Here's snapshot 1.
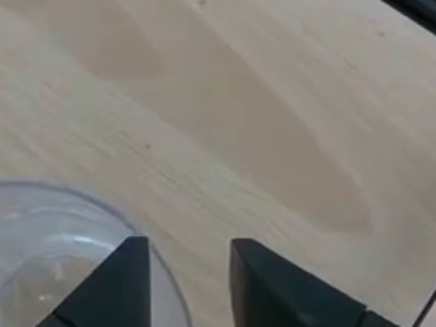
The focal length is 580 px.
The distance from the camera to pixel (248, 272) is 3.7 in.
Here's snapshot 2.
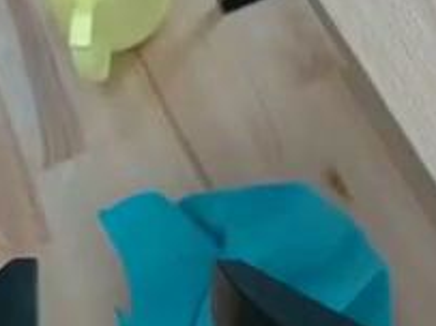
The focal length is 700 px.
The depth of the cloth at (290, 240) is 14.7 in.
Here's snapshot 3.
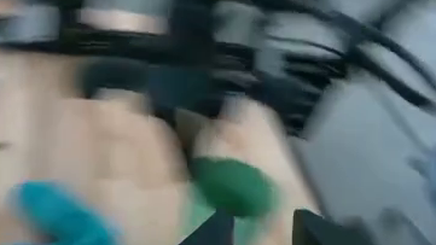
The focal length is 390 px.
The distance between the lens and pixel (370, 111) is 101.5 in.
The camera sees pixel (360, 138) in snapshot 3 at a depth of 90.9 in.
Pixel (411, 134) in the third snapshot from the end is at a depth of 8.1 in.
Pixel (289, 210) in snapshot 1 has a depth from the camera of 7.8 in.
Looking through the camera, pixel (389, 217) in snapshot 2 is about 17.0 in away.
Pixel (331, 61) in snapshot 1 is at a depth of 8.1 in.
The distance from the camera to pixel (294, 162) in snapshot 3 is 26.1 in.
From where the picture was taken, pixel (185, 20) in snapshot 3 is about 11.1 in away.
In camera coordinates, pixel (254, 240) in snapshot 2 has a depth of 14.2 in.
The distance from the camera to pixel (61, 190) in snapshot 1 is 7.4 in.
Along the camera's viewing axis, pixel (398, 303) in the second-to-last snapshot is 16.3 in out.
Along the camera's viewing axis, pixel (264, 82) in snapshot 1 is 8.0 in out.
